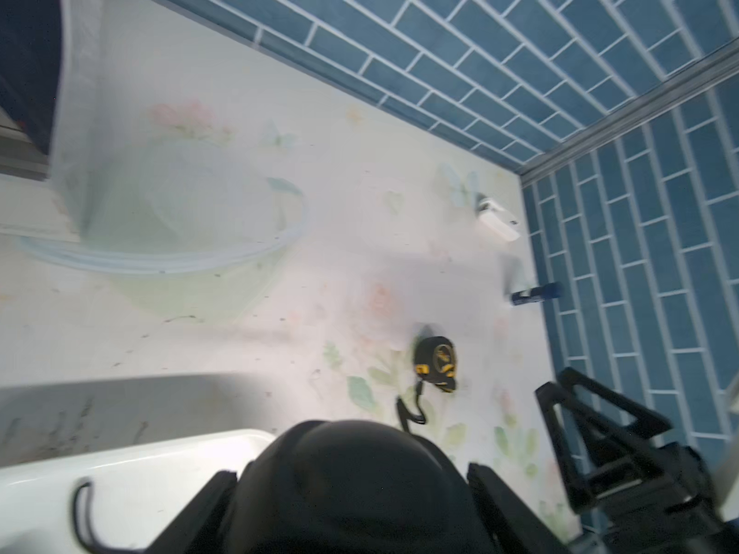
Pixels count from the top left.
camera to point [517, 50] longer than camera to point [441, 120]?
no
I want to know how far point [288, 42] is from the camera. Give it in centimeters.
44.6 cm
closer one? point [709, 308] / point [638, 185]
point [709, 308]
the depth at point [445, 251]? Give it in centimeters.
56.0 cm
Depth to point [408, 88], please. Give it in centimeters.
56.1 cm
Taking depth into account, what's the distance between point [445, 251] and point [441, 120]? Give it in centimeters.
26.1 cm
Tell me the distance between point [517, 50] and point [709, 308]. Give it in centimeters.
49.5 cm
